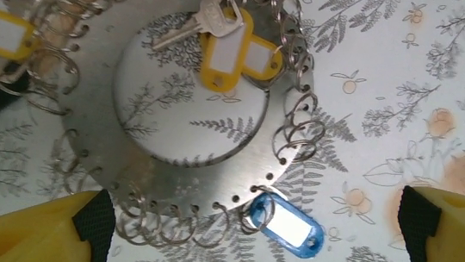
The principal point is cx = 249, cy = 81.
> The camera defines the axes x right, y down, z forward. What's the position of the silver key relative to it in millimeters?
[-28, -32, 187]
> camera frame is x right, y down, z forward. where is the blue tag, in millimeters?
[23, 85, 192]
